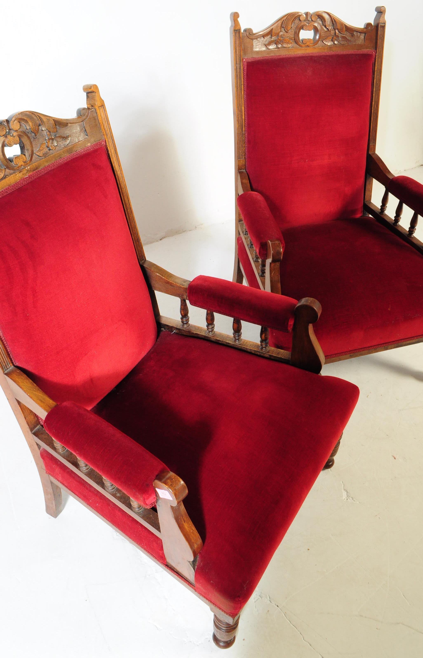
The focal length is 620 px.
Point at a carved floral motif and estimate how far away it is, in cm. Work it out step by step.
Pixel: (307, 23)
Endpoints: (246, 35), (372, 27)
Apparent span = √((372 − 246)² + (35 − 27)²) = 126 px
Real span ≈ 38.8 cm
Distance from the camera = focal length × real span / apparent span = 620 × 38.8 / 126 = 190.9 cm
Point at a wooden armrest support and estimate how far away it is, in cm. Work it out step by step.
Pixel: (129, 477)
Endpoints: (60, 405), (200, 549)
Apparent span = √((200 − 60)² + (549 − 405)²) = 201 px
Real span ≈ 38.6 cm
Distance from the camera = focal length × real span / apparent span = 620 × 38.6 / 201 = 119.1 cm
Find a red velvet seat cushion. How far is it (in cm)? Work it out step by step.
Pixel: (231, 447)
Endpoints: (196, 338), (257, 583)
Apparent span = √((257 − 196)² + (583 − 338)²) = 252 px
Real span ≈ 56.5 cm
Distance from the camera = focal length × real span / apparent span = 620 × 56.5 / 252 = 139.0 cm
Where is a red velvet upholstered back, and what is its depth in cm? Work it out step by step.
Pixel: (308, 133)
Endpoints: (308, 55), (308, 223)
Apparent span = 223 − 55 = 168 px
Real span ≈ 54.0 cm
Distance from the camera = focal length × real span / apparent span = 620 × 54.0 / 168 = 199.3 cm
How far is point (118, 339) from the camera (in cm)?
151.8
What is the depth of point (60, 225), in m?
1.372
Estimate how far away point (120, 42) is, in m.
2.390
